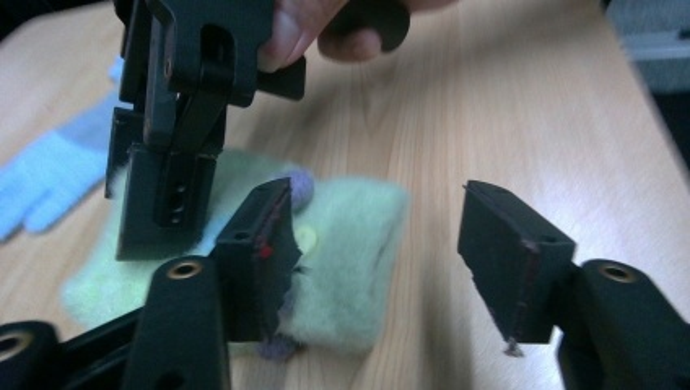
Q1. From where the camera is, is the point at [593, 348] the more distant one compared to the green cloth at pixel [350, 244]? True or false?
A1. false

Q2. Figure out whether the point at [301, 103] or the point at [253, 236] is nearer the camera.
A2. the point at [253, 236]

Q3. between the point at [137, 30] and the point at [539, 257] which is further from camera
A3. the point at [137, 30]

Q4. Estimate how far from the lens the point at [233, 327] is. Measure in mm. Roughly is fine.
A4. about 74 millimeters

Q5. Checking: how far is the point at [189, 226] from my camera right now, in mm? Roughly is fine.
A5. about 107 millimeters

Q6. how far apart the green cloth at pixel [350, 244] and the point at [137, 30]
Measure in mm. Roughly is fine.
A6. about 113 millimeters

